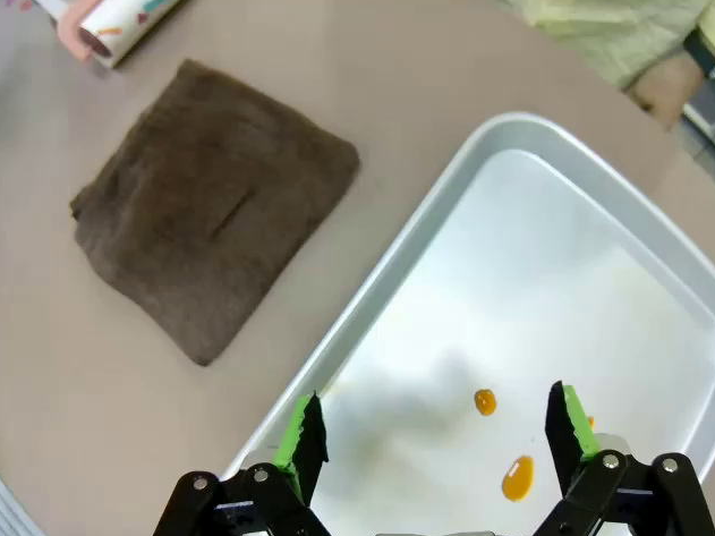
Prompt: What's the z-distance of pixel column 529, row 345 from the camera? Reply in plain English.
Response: Approximately 241 mm.

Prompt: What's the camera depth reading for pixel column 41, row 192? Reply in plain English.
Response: Looks like 266 mm.

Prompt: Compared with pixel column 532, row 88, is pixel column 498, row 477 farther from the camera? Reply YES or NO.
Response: NO

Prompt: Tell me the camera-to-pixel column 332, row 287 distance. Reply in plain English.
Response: About 249 mm.

